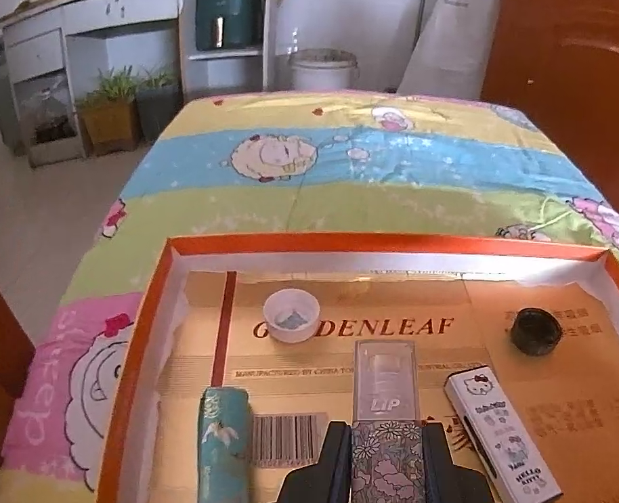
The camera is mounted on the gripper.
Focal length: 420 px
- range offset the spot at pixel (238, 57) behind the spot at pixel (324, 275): 1344 millimetres
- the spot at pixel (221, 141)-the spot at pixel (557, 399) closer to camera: The spot at pixel (557, 399)
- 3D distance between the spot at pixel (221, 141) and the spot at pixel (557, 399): 396 millimetres
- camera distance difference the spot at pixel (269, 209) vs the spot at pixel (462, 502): 258 millimetres
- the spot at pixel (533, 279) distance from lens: 256 millimetres
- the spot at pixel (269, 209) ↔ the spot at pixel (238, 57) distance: 1520 millimetres
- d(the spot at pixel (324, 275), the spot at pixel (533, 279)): 142 millimetres
